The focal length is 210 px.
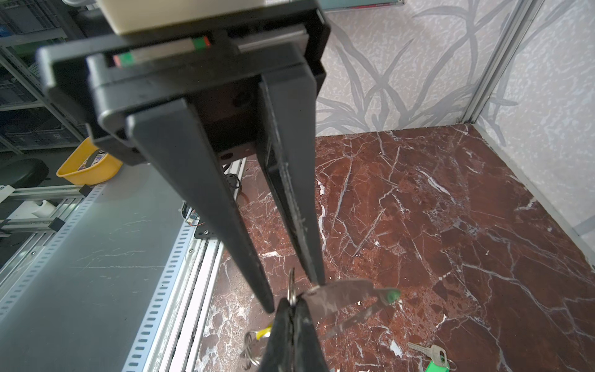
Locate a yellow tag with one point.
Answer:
[264,332]

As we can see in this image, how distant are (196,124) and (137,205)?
689mm

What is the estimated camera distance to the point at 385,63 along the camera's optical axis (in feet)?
1.981

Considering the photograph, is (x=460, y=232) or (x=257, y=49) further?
(x=460, y=232)

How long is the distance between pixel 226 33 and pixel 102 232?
713mm

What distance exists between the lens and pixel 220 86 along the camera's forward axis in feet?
0.240

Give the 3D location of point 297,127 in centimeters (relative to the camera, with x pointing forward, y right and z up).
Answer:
(7.9, 0.3, 2.1)

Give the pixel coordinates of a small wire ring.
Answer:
(291,288)

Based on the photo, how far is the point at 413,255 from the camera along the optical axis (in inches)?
16.73

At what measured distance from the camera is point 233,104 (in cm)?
8.4

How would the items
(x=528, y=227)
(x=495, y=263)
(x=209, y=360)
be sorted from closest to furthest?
(x=209, y=360), (x=495, y=263), (x=528, y=227)

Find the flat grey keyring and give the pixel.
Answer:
[344,294]

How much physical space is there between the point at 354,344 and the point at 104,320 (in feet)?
1.611

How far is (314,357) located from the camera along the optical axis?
6.2 centimetres

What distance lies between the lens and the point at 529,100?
0.509 meters

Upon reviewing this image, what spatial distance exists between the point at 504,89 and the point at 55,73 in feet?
2.825

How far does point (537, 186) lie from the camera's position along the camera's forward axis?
1.601 feet

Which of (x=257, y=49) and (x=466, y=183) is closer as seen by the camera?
(x=257, y=49)

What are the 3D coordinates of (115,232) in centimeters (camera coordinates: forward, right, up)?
(56.5, -47.2, -11.2)

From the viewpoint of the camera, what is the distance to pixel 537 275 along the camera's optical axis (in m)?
0.375
